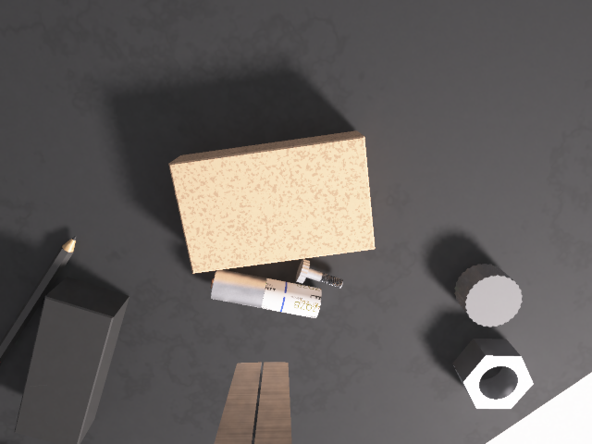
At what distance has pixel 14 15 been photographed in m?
0.242

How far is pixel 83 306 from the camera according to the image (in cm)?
26.2

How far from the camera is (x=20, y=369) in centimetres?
30.4

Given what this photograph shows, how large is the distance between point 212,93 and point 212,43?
0.085 ft

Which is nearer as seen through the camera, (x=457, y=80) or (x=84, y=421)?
(x=457, y=80)

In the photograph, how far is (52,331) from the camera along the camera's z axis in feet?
0.866

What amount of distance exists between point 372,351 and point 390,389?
3.3 cm

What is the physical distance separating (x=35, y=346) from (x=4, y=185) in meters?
0.095

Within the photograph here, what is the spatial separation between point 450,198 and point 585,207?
8.2cm

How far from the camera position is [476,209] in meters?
0.277

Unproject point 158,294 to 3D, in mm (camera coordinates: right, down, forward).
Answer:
(-86, 46, 289)

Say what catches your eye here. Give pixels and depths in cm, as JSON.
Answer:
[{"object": "battery", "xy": [265, 293], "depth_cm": 27.1}, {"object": "cap", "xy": [487, 295], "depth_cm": 27.3}, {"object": "box", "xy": [275, 202], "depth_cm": 24.3}, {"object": "bolt", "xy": [315, 275], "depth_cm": 27.7}, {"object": "nut", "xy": [498, 385], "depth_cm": 30.3}]

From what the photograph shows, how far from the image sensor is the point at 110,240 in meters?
0.279

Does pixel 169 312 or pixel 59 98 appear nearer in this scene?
pixel 59 98

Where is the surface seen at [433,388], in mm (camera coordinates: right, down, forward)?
(93, 114, 313)

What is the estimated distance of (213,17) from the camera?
244 millimetres

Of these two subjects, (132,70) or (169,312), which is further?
(169,312)

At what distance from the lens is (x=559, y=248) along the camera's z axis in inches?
11.20
